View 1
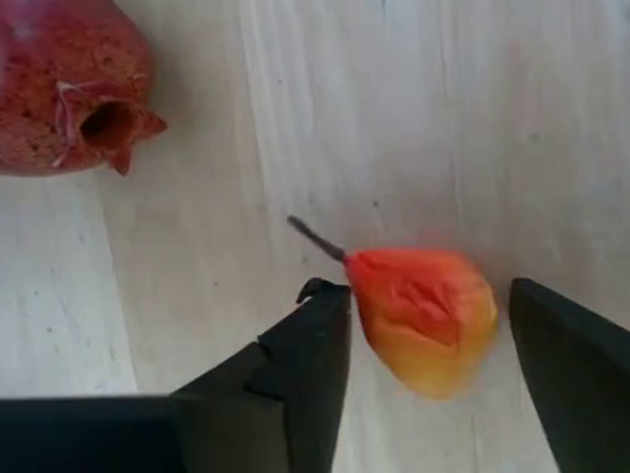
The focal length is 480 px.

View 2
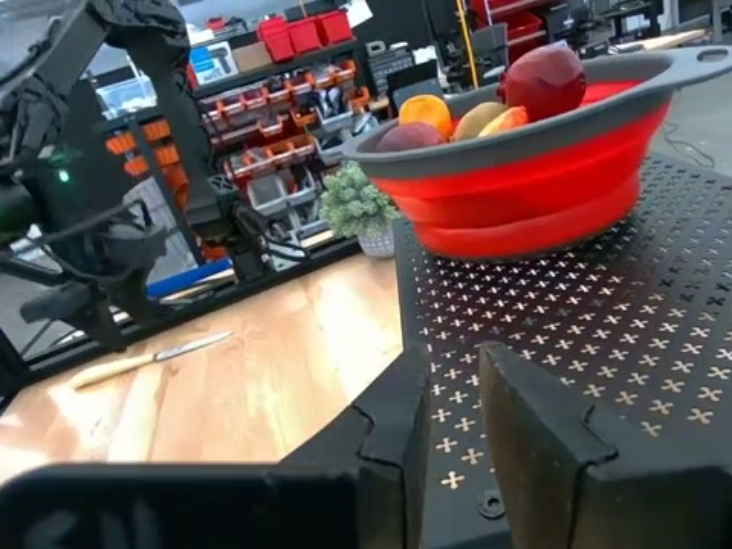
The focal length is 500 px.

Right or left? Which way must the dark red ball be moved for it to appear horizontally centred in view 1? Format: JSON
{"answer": "right"}
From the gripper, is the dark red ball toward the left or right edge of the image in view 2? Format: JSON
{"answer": "right"}
